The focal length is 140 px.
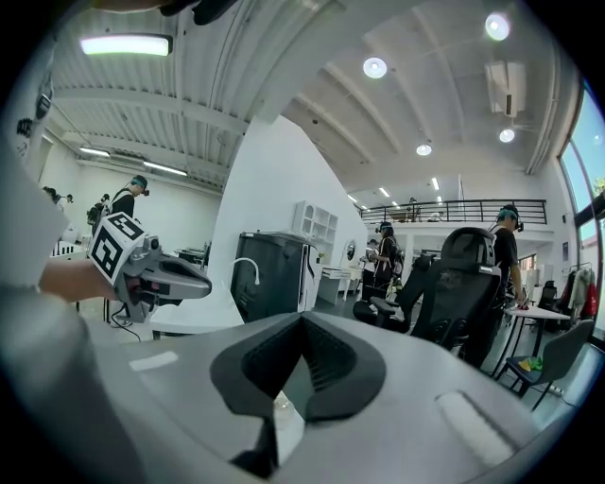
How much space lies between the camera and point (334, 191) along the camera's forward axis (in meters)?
3.03

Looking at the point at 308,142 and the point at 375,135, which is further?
the point at 375,135

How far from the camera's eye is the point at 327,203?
2908 mm

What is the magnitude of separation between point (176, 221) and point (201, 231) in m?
0.75

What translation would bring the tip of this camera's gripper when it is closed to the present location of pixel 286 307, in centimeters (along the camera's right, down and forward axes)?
(-11.0, 49.2, 98.6)

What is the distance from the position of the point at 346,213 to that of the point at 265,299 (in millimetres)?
2915

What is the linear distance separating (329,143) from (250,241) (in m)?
5.55

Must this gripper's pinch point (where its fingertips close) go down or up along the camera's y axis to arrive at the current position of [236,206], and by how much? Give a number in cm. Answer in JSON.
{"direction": "up", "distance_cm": 37.3}

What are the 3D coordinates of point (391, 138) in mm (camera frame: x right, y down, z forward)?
(3312, -3754, 3994)

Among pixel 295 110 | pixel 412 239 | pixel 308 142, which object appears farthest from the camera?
pixel 412 239

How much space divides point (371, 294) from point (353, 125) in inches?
213.33

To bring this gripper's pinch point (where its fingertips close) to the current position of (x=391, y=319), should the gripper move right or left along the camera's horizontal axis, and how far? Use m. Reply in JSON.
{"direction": "right", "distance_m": 0.780}

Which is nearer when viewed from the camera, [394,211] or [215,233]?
[215,233]

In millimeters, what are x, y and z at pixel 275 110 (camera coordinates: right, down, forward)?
(-248, -1270, 1074)

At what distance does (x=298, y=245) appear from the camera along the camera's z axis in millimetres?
1144

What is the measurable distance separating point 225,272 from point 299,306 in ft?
2.41

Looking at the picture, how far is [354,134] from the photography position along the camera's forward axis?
442.3 centimetres

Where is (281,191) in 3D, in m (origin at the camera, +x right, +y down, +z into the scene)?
(-0.326, -0.811, 2.230)

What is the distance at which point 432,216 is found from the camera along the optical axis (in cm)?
392.1

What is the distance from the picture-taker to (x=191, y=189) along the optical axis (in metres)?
3.23

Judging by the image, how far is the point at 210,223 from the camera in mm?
3590

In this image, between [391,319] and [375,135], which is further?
[375,135]

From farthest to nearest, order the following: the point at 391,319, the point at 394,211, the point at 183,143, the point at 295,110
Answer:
1. the point at 394,211
2. the point at 295,110
3. the point at 183,143
4. the point at 391,319

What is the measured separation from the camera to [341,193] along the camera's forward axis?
10.462ft

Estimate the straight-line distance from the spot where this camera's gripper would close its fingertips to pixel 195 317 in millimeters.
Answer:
760

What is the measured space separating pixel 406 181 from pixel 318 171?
13.381 ft

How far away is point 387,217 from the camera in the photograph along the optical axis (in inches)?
208.82
